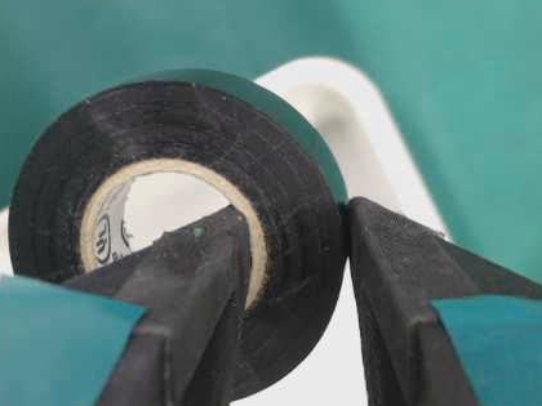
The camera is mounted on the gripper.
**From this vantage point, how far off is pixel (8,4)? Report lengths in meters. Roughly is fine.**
0.44 meters

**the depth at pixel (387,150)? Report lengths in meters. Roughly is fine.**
0.34 meters

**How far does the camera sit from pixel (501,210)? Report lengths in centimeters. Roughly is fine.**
36 centimeters

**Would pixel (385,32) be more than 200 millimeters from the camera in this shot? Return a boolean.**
true

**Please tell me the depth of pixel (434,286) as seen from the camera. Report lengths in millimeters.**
99 millimeters

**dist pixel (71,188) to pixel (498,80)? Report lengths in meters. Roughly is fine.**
0.24 meters

